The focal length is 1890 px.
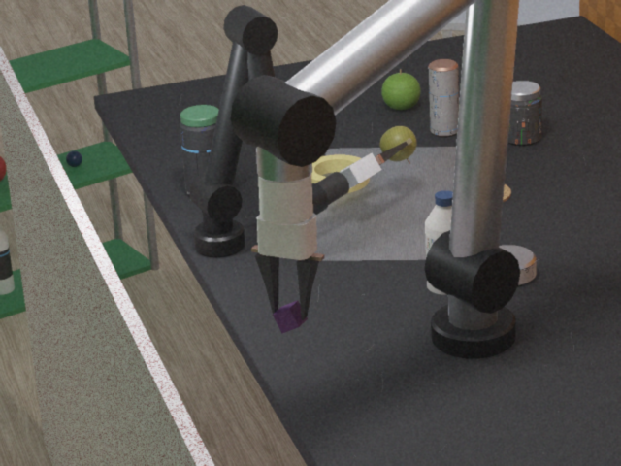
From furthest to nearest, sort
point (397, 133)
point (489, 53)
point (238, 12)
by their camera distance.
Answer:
point (397, 133) → point (238, 12) → point (489, 53)

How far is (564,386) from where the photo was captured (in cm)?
262.1

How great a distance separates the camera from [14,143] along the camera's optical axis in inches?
138.57

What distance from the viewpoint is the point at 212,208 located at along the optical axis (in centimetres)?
300.0

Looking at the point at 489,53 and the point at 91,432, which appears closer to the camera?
the point at 489,53

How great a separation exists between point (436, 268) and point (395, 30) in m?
0.412

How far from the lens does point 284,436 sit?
3979mm

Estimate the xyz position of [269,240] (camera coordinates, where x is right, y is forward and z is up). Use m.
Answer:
(-0.054, 2.458, -0.009)

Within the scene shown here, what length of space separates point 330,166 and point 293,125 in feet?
3.124

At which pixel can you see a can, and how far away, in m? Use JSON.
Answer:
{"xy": [443, 97], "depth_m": 3.393}

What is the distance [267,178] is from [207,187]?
603 millimetres

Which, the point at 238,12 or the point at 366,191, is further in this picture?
the point at 366,191

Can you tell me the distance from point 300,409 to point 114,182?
2.262 metres

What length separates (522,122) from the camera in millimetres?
3351

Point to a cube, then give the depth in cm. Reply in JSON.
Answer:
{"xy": [289, 316], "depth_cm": 250.0}

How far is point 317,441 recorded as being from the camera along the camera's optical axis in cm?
252.9

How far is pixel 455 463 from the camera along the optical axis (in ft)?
8.078

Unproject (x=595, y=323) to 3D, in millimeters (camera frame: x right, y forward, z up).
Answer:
(418, 2777, -133)

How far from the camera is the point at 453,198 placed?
2657mm
